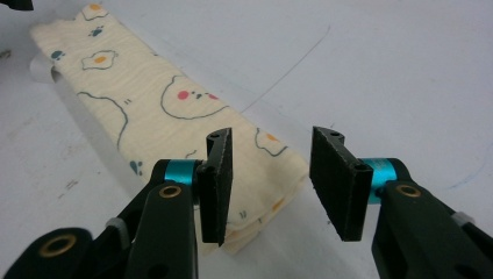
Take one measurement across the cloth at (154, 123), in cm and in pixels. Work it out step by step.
Physical size ≈ 7.0 cm
Edges: (126, 157), (190, 80)
Size in the image = √((190 - 126)² + (157 - 80)²) = 100 px
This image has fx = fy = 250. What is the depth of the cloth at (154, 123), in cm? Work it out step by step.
Distance = focal length × physical size / size in the image = 250 × 7.0 / 100 = 17.5 cm
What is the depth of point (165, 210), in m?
0.061
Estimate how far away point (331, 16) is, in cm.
22.0
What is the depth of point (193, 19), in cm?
26.0
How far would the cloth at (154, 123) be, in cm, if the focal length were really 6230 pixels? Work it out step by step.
Distance = focal length × physical size / size in the image = 6230 × 7.0 / 100 = 436.1 cm
